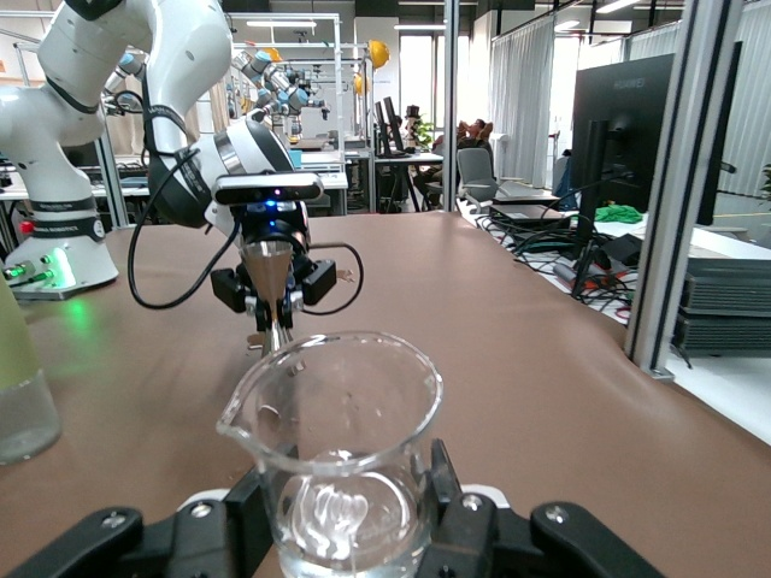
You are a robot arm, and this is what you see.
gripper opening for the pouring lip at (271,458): 54 mm
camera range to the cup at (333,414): 145 mm
